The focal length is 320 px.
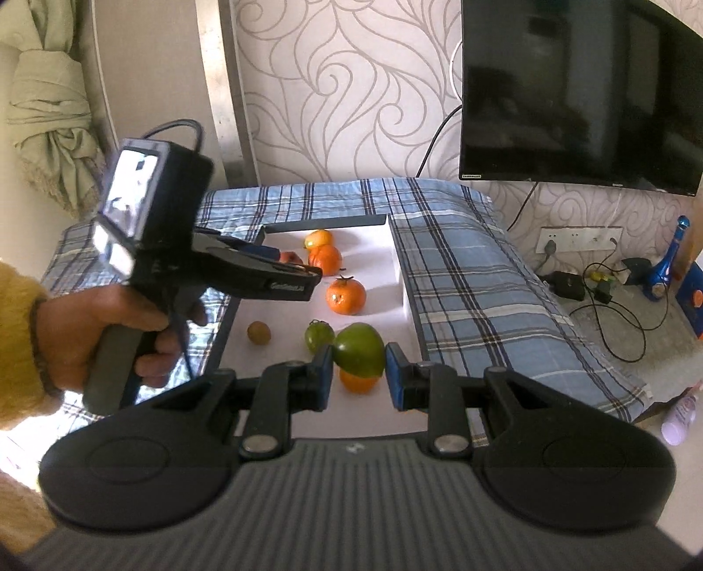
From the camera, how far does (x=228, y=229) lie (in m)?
0.503

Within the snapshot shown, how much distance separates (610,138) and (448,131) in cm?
41.7

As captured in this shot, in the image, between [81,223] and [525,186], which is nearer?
[81,223]

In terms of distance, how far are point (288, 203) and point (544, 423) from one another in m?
0.542

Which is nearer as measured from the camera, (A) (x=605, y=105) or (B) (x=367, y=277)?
(B) (x=367, y=277)

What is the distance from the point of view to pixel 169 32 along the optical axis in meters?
0.451

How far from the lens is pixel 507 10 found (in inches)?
16.20

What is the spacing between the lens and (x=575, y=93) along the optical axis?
503mm

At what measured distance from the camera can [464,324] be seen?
305 mm

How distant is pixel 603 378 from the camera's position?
9.47 inches

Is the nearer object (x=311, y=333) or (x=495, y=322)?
(x=311, y=333)

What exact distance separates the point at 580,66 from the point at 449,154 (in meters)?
0.383

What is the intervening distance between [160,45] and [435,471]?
2.556ft

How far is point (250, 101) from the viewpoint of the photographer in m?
0.609

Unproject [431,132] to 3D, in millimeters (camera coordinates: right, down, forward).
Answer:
(163, -301, 659)

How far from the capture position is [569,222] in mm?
785

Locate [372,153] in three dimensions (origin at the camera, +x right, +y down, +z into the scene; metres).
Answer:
(0.036, -0.257, 0.692)
